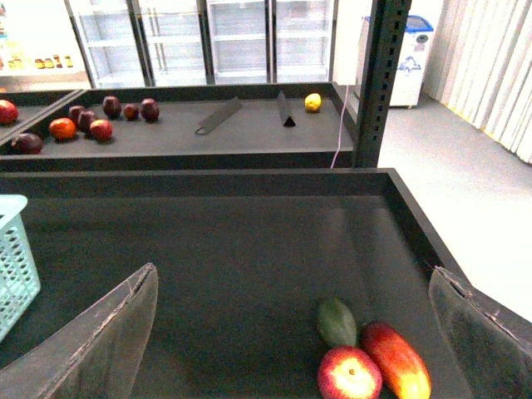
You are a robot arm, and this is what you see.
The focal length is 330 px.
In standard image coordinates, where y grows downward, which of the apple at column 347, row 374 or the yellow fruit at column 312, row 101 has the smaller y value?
the yellow fruit
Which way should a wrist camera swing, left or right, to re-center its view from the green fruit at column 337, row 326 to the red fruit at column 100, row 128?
left
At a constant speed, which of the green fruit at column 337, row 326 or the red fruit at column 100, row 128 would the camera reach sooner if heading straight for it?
the green fruit
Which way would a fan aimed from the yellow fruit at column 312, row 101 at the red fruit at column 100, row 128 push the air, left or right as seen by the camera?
left
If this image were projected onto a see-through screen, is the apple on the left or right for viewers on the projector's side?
right
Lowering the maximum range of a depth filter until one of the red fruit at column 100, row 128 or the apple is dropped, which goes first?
the red fruit
